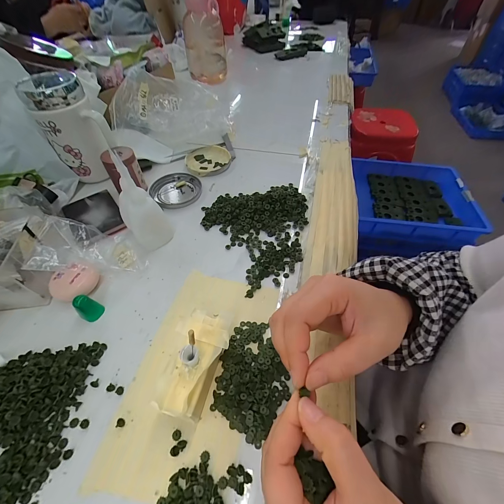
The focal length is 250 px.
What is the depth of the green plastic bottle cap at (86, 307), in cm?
26.3
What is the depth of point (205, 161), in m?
0.444
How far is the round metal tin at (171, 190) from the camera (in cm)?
40.3
